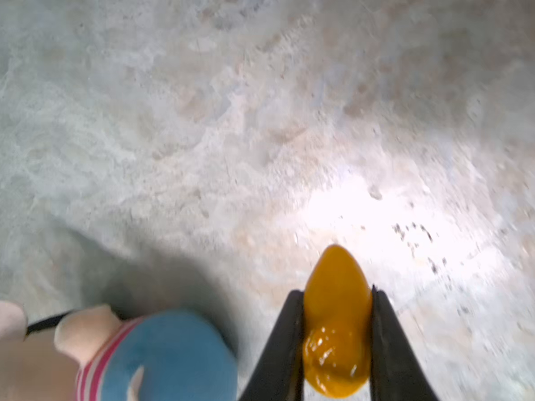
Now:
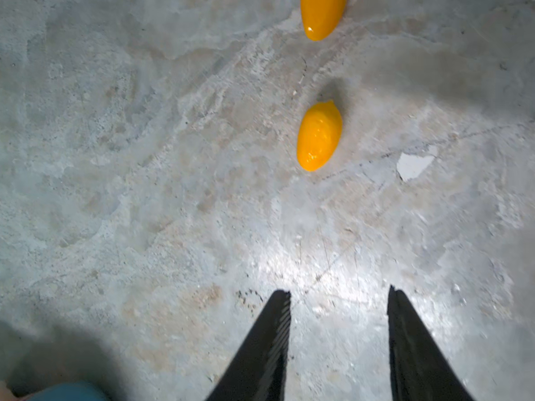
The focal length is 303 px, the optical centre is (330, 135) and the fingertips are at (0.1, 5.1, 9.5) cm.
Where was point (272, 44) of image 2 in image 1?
out of view
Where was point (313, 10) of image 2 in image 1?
out of view
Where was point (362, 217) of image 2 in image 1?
out of view
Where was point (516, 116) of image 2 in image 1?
out of view
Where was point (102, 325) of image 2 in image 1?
[208, 252]
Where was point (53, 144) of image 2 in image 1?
[136, 23]
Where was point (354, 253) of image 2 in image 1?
out of view
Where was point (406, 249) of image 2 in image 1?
out of view
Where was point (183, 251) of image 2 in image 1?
[318, 169]
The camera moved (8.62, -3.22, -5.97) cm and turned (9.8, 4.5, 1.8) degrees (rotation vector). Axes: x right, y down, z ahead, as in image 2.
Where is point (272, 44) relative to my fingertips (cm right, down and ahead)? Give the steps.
Match in image 1: out of view, so can't triangulate
Depth by eye ≈ 18.2 cm
Right of the camera ≈ -3.5 cm
Down from the camera ≈ -5.1 cm
Offset = (right, down, depth) - fingertips = (-3.5, -5.1, 18.2) - (0.1, 5.1, 9.5) = (-3.6, -10.2, 8.7) cm
Between the fingers? no
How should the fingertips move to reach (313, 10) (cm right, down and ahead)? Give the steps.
Match in image 1: out of view, so can't triangulate
Depth by eye ≈ 15.3 cm
Right of the camera ≈ -0.8 cm
Down from the camera ≈ -5.9 cm
Offset = (right, down, depth) - fingertips = (-0.8, -5.9, 15.3) - (0.1, 5.1, 9.5) = (-0.9, -11.0, 5.8) cm
Between the fingers? no
